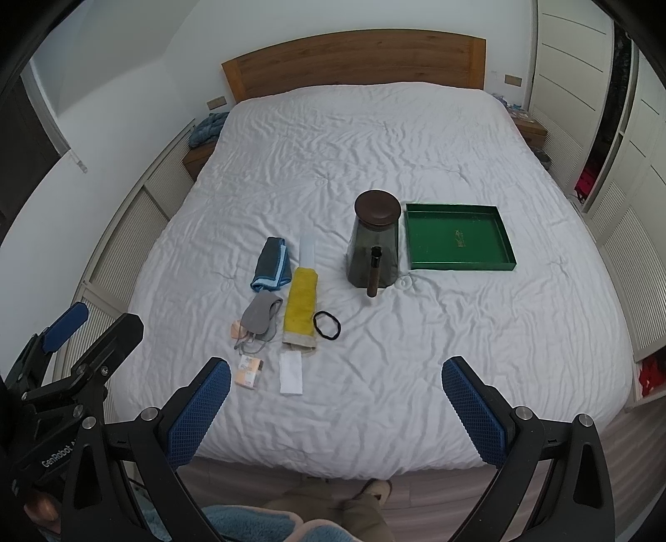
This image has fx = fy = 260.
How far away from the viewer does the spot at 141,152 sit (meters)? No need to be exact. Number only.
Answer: 1.08
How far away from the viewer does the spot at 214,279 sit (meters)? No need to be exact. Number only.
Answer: 0.68
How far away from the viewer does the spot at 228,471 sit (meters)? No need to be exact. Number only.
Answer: 0.79
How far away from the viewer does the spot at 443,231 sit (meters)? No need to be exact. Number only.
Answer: 0.67
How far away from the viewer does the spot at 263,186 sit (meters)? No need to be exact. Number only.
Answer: 0.88
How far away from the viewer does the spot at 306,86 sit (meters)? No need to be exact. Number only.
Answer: 1.35
